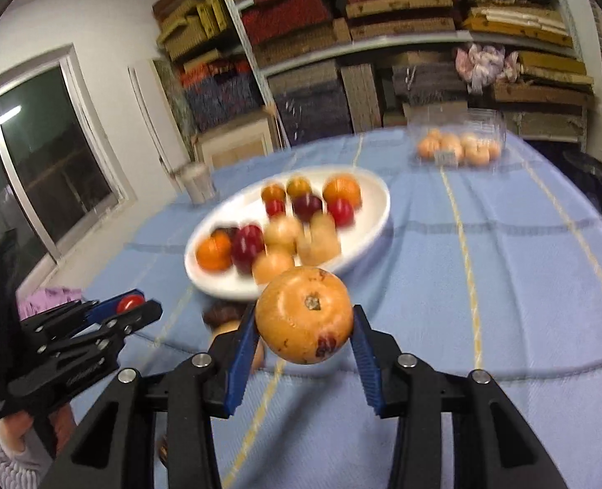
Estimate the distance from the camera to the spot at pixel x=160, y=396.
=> It's 6.0 centimeters away.
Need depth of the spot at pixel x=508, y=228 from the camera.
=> The depth is 21.1 centimeters.
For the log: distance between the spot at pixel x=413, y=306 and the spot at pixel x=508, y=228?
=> roughly 15.3 centimeters
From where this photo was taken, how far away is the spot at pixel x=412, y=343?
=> It's about 16.5 centimeters away.
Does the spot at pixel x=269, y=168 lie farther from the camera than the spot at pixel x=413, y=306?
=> Yes.
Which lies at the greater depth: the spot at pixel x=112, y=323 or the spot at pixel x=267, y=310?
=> the spot at pixel x=112, y=323
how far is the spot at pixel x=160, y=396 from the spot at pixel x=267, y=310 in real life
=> About 6.0 centimeters, straight-line.
